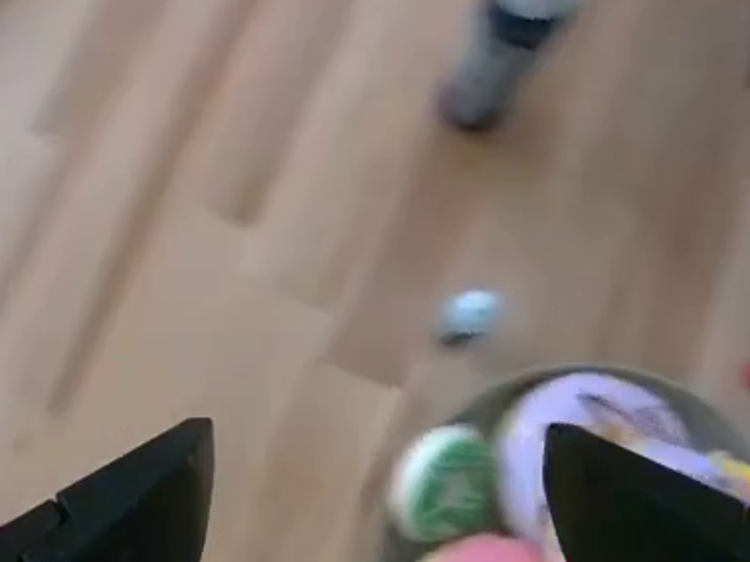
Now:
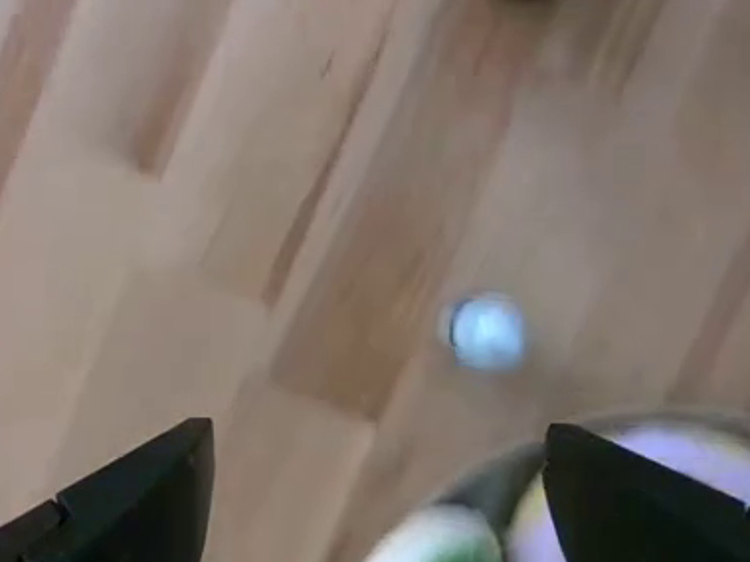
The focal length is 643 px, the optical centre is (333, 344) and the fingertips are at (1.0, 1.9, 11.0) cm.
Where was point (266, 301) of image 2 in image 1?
[322, 308]
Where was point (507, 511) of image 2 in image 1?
[491, 422]
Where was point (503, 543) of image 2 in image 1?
[491, 448]
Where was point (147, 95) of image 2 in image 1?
[245, 182]
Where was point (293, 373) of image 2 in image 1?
[342, 353]
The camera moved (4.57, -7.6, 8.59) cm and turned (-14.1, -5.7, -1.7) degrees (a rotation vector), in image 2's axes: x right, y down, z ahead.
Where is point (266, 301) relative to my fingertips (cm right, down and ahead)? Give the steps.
Same point in image 1: (322, 308)
Lens distortion: small
Without the rotation = (322, 308) rotated by (14.1, 5.7, 1.7) degrees = (391, 144)
Shift in y = 144 - 301 = -157 px
Pixels from centre = 144 - 344 = -200 px
Depth = (focal length * move down - pixels from centre * move ahead) / shift = (643 * (-7.6) - (-200) * 8.59) / (-157) = (-4886.8 - (-1718)) / (-157) = -3168.8 / (-157) = 20.2 cm
Right of the camera = (x - centre x) * depth / focal length = (266 - 333) * 20.2 / 643 = -2.1 cm
Down from the camera = (y - centre y) * depth / focal length = (301 - 344) * 20.2 / 643 = -1.4 cm
From the fingertips = (right, down, depth) - fingertips = (-2.1, -1.4, 20.2) - (1.0, 1.9, 11.0) = (-3.1, -3.3, 9.2) cm
If I closed now, would that point be between the fingertips? no
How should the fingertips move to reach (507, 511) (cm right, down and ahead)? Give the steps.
Same point in image 1: (491, 422)
Lens distortion: small
Without the rotation = (491, 422) rotated by (14.1, 5.7, 1.7) degrees = (561, 269)
Shift in y = 269 - 511 = -242 px
Pixels from centre = 269 - 344 = -75 px
Depth = (focal length * move down - pixels from centre * move ahead) / shift = (643 * (-7.6) - (-75) * 8.59) / (-242) = (-4886.8 - (-644.25)) / (-242) = -4242.55 / (-242) = 17.5 cm
Right of the camera = (x - centre x) * depth / focal length = (507 - 333) * 17.5 / 643 = 4.7 cm
Down from the camera = (y - centre y) * depth / focal length = (511 - 344) * 17.5 / 643 = 4.5 cm
From the fingertips = (right, down, depth) - fingertips = (4.7, 4.5, 17.5) - (1.0, 1.9, 11.0) = (3.7, 2.6, 6.5) cm
If I closed now, would that point be between the fingertips? no
